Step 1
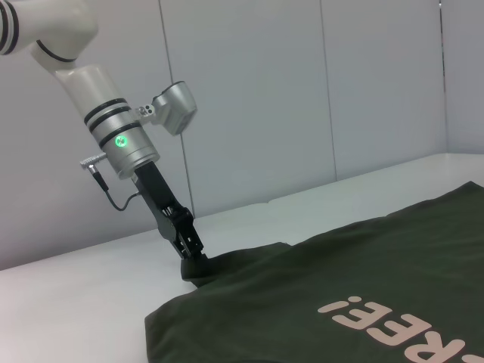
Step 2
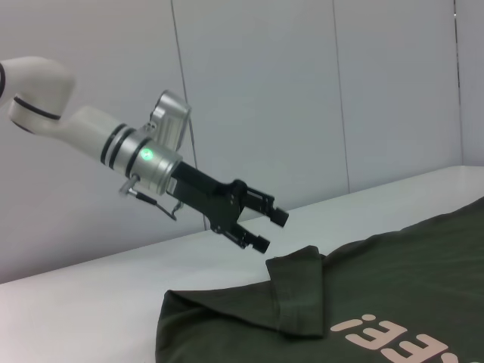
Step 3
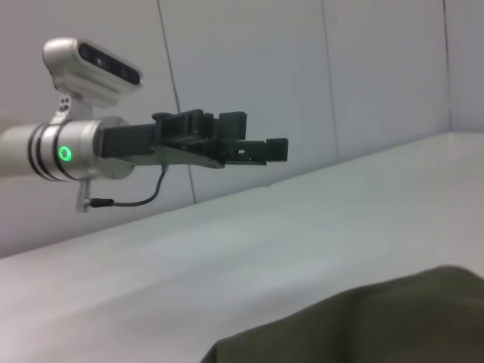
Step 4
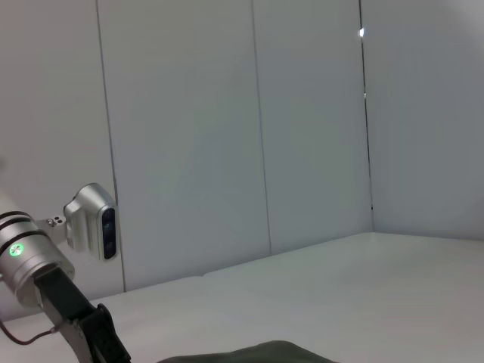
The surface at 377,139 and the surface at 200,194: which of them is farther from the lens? the surface at 377,139
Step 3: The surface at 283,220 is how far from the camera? 72.2 cm
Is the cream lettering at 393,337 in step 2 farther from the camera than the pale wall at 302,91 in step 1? no
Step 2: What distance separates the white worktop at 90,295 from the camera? 65.7 cm
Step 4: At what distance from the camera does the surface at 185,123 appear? 102.0 cm
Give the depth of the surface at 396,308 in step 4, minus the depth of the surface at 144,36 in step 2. -19.9 cm
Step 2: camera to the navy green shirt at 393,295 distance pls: 51.2 cm
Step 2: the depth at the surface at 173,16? 89.9 cm
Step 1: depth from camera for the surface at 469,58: 119.8 cm
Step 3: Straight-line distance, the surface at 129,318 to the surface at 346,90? 81.1 cm
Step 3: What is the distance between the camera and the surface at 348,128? 112.1 cm
